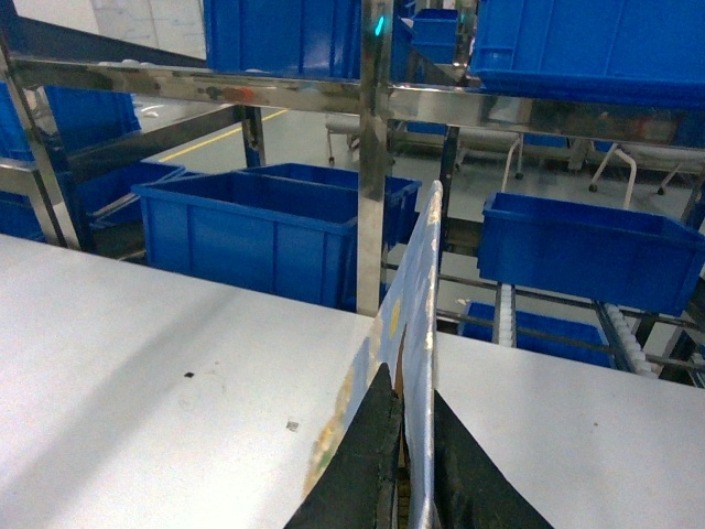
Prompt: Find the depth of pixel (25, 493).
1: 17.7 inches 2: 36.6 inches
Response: 1

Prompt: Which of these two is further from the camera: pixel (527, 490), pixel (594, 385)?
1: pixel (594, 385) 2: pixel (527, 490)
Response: 1

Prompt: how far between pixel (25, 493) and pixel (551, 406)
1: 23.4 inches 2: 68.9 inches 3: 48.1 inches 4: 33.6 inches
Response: 1

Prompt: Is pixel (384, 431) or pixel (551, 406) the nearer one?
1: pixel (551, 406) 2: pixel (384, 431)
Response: 2

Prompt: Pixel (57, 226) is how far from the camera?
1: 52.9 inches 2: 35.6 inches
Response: 2

